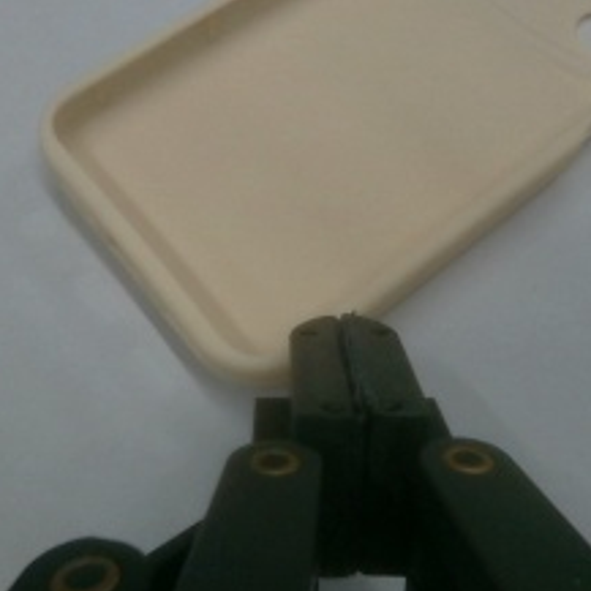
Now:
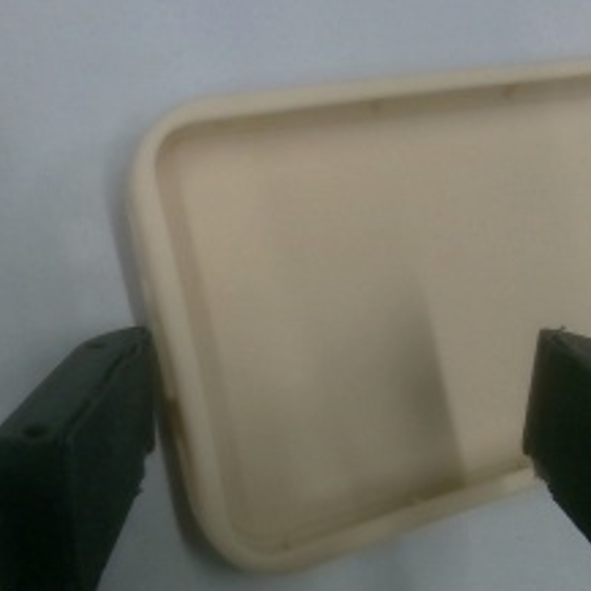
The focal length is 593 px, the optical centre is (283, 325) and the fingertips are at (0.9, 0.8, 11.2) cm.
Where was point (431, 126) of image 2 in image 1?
[270, 30]
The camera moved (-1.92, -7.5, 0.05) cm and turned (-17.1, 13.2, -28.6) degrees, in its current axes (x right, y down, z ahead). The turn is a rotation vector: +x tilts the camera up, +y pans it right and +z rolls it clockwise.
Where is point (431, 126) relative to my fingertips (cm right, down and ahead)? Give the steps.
Match in image 1: (270, 30)
Lens distortion: small
With the camera's turn undone = (270, 30) rotated by (17.1, -13.2, 28.6) degrees = (346, -229)
Parallax in y = -229 - 126 = -355 px
Pixels from centre = -229 - 325 = -554 px
Depth = (focal length * move down - pixels from centre * move ahead) / parallax = (593 * (-7.5) - (-554) * 0.05) / (-355) = (-4447.5 - (-27.7)) / (-355) = -4419.8 / (-355) = 12.5 cm
Right of the camera = (x - centre x) * depth / focal length = (431 - 283) * 12.5 / 593 = 3.1 cm
Down from the camera = (y - centre y) * depth / focal length = (126 - 325) * 12.5 / 593 = -4.2 cm
Offset = (right, down, depth) - fingertips = (3.1, -4.2, 12.5) - (0.9, 0.8, 11.2) = (2.2, -5.0, 1.3) cm
Between the fingers? no
